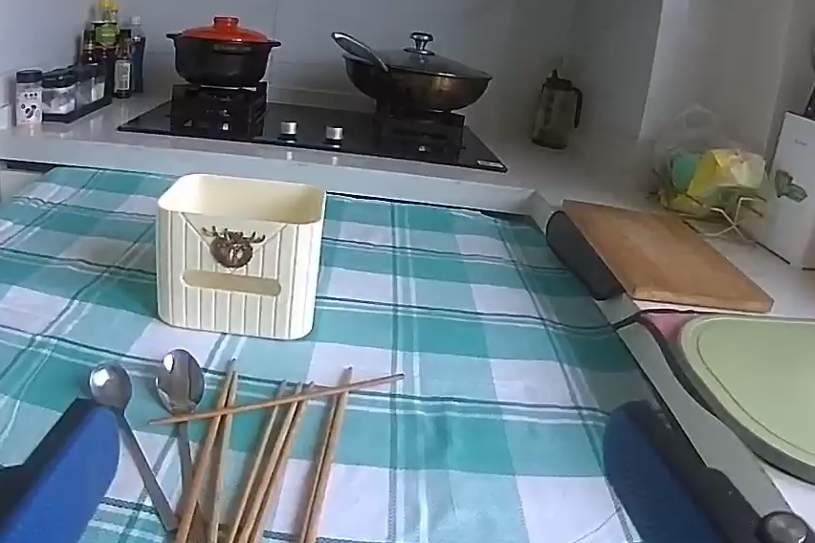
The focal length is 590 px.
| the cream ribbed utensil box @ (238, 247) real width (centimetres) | 15.9 |
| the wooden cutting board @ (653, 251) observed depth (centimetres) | 71.2 |
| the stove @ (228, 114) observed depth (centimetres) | 120.7 |
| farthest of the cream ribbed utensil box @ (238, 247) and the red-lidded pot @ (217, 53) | red-lidded pot |
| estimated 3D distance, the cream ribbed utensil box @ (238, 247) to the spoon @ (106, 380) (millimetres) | 175 |
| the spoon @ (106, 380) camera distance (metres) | 0.444 |
